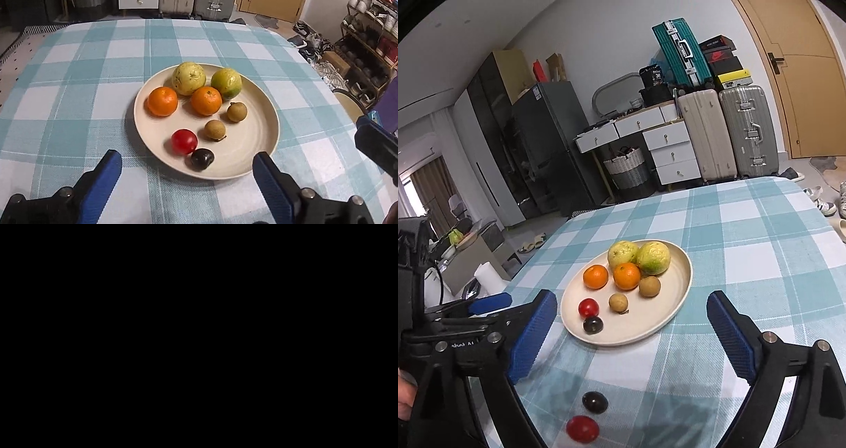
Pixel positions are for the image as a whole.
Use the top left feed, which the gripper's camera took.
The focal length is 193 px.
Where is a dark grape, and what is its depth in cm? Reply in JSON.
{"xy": [202, 159], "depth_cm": 20.2}
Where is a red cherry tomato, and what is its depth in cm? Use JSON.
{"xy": [183, 142], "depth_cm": 21.1}
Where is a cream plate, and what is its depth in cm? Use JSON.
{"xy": [246, 145], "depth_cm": 24.4}
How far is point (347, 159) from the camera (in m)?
0.239
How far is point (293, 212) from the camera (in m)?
0.060
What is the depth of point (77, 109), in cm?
25.6
